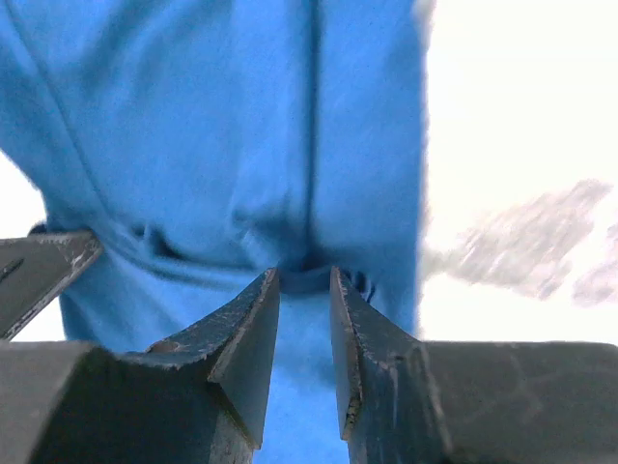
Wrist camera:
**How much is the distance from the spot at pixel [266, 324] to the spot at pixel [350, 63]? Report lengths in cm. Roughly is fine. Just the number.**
10

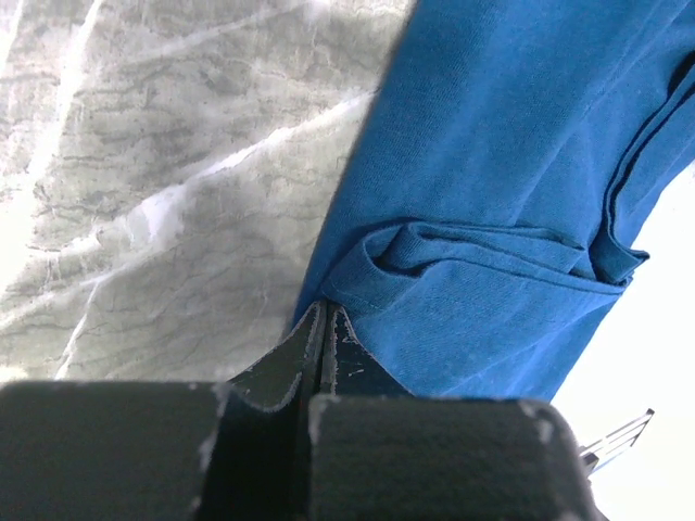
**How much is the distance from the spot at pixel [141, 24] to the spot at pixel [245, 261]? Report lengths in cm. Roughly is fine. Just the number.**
7

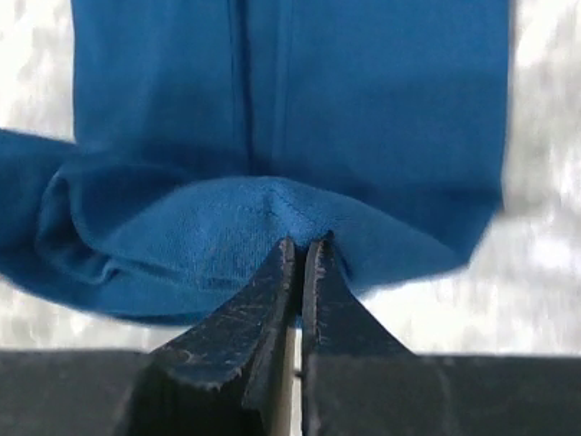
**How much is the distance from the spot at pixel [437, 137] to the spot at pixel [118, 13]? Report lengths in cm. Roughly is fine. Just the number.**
17

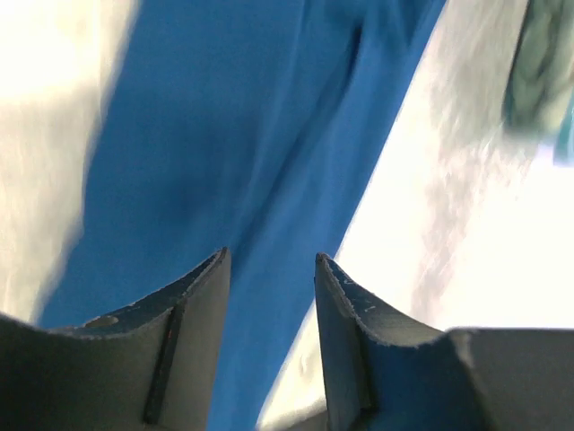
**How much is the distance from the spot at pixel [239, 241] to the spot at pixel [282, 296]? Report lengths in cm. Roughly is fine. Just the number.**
7

